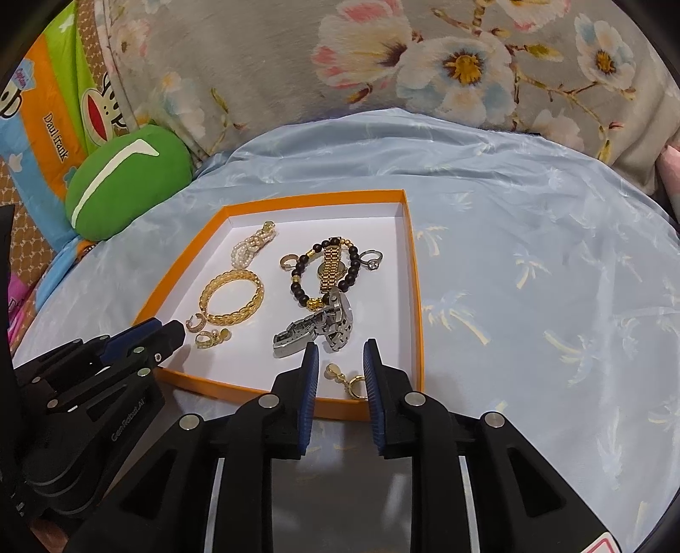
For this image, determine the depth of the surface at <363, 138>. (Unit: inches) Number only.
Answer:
14.5
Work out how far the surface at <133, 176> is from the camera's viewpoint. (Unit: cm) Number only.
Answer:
40.0
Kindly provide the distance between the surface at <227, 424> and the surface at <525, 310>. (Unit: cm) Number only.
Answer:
19.2
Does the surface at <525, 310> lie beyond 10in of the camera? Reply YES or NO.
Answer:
NO
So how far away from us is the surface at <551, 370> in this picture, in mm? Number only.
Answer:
118
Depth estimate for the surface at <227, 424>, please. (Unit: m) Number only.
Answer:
0.069
